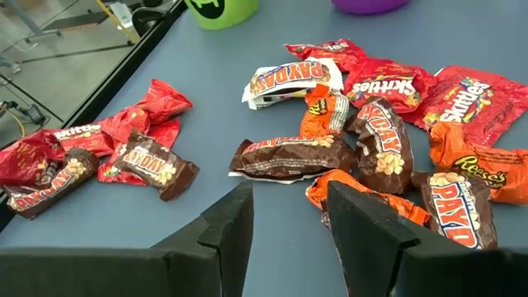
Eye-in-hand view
If this photo were printed on clear film and viewed from the back, would the dark brown candy at x=147, y=160 be on the right or left of the orange-wrapped candy at x=497, y=165? Right.
Scanning the picture right to left like Arabic text, which would you reach first, the orange-wrapped candy at x=497, y=165 or the orange candy packet at x=327, y=102? The orange-wrapped candy.
Spin the picture a full turn in its own plane. Which side of the orange candy packet at x=327, y=102 is the dark brown candy at x=147, y=160 on then, left or right? Left.
Looking from the bottom of the picture upward, is the orange-wrapped candy at x=497, y=165 seen earlier than the orange candy packet at x=327, y=102? Yes.
After applying np.flipud to the image, which would appear higher, the orange-wrapped candy at x=497, y=165 or the orange candy packet at x=327, y=102? The orange-wrapped candy.
